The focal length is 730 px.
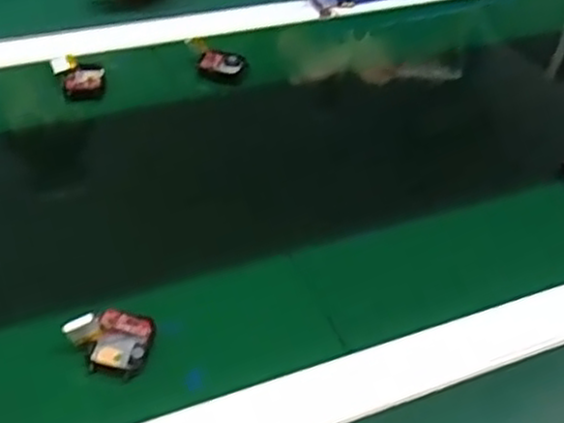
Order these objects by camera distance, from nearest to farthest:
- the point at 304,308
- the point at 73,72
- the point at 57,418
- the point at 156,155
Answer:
the point at 57,418 < the point at 304,308 < the point at 73,72 < the point at 156,155

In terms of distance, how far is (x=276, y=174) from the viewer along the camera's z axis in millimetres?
1701

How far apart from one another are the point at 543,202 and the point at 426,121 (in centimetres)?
96.3

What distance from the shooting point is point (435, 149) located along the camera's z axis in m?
1.64

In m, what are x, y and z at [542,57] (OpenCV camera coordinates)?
(0.824, -0.492, 2.422)

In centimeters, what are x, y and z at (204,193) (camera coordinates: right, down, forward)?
(-18.2, -4.3, 168.6)

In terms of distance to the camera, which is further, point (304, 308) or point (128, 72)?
point (128, 72)

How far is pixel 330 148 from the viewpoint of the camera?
1.67 m

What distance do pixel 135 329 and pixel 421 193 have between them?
4.232 feet

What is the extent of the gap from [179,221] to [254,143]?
0.25m

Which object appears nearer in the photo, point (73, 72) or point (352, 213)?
point (73, 72)

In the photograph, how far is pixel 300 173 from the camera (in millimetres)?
1696

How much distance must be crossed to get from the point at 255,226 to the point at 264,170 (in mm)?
134

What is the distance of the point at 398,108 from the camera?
1614 millimetres

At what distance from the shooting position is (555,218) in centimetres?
66.5

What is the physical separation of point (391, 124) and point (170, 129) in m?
0.49

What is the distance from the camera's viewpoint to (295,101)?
1.64 meters

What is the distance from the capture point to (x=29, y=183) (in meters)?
1.23

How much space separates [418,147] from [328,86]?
0.793ft

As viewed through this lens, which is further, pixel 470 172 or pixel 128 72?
pixel 470 172

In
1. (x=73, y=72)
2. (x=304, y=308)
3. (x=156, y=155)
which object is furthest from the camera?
(x=156, y=155)

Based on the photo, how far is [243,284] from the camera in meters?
0.51

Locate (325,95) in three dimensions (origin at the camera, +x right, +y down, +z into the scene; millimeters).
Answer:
(92, -255, 1620)
